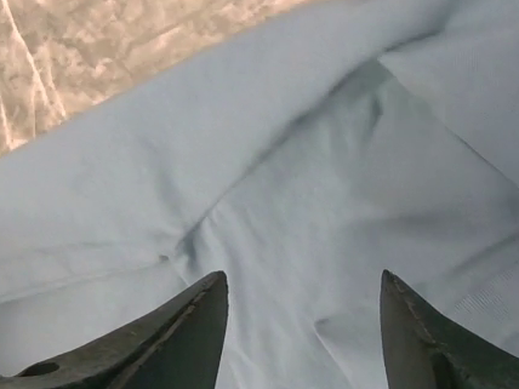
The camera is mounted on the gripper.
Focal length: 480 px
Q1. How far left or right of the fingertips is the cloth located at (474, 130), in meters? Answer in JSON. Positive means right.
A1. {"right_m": 0.064}

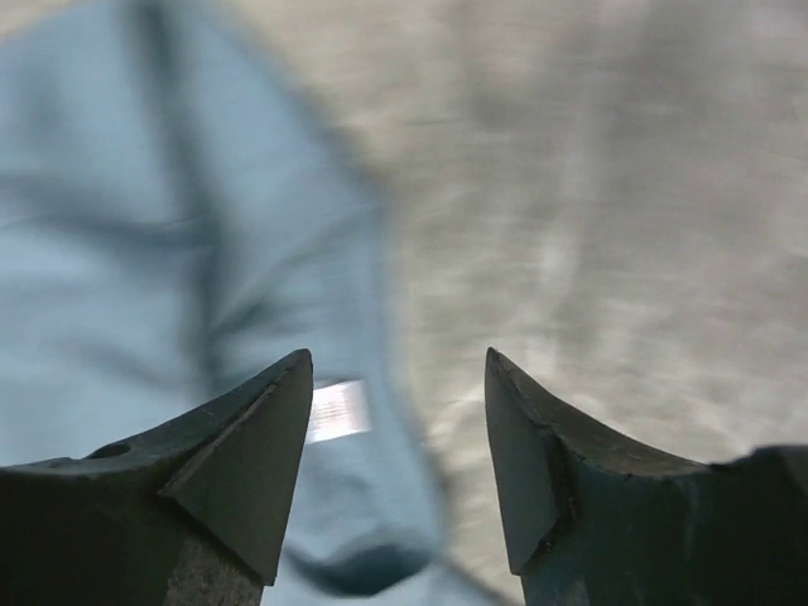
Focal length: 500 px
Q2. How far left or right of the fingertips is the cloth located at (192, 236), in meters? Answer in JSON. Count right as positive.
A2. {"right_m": -0.079}

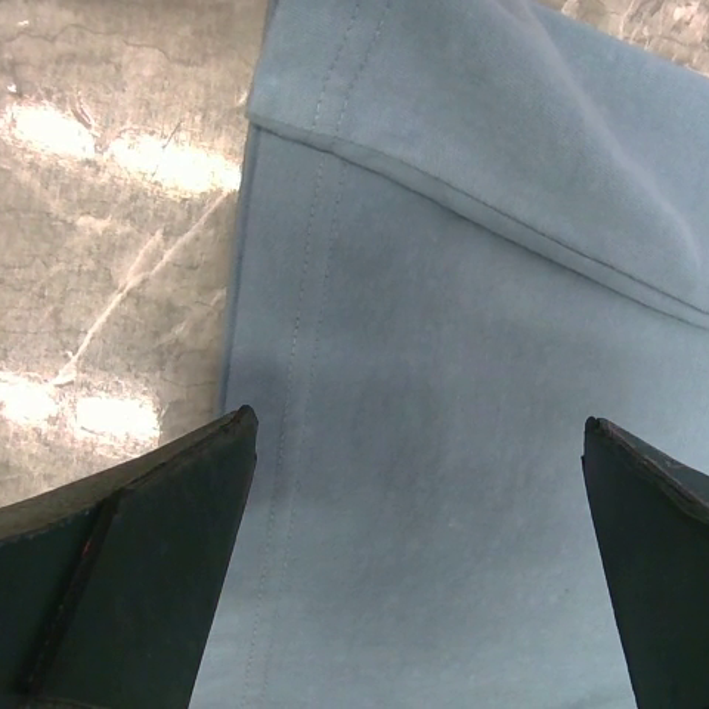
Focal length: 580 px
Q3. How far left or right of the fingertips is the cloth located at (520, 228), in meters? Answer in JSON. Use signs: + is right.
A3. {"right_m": 0.030}

